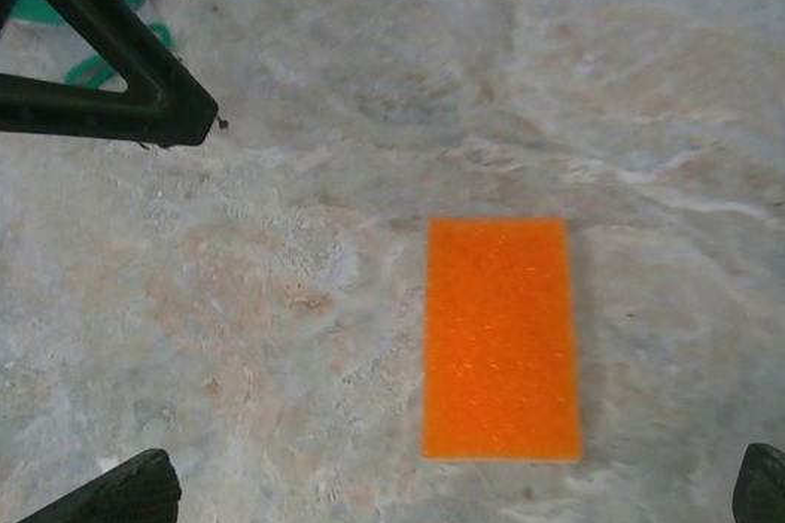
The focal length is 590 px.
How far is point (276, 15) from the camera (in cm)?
37.3
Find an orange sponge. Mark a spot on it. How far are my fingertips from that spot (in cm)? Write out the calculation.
Where the fingertips would meet: at (457, 479), depth ≈ 9.5 cm
Orange sponge: at (501, 338), depth ≈ 26.1 cm
Ahead = object depth − fingertip depth = 26.1 − 9.5 = 16.6 cm
Right of the fingertips ≈ 2.3 cm
Down from the fingertips ≈ -0.2 cm
Total distance = √(ahead² + right² + down²) = √(16.6² + 2.3² + (-0.2)²) = 16.8 cm
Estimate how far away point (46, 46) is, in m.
0.368
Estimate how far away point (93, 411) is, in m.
0.273
